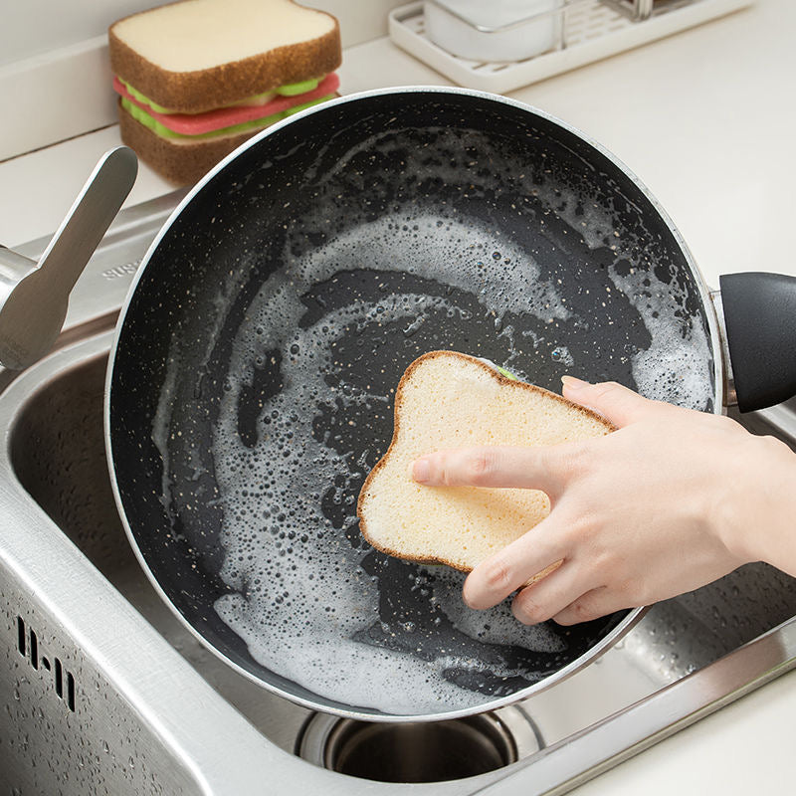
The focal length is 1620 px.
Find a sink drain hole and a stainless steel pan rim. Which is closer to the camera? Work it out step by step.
Sink drain hole: pixel (415, 747), depth ≈ 84.8 cm
Stainless steel pan rim: pixel (596, 648), depth ≈ 69.5 cm
Comparison: 69.5 < 84.8
Answer: stainless steel pan rim
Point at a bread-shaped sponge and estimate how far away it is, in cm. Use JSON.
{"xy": [461, 423], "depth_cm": 75.8}
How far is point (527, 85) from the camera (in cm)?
109.2
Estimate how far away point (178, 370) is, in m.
0.811
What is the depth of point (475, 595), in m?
0.707
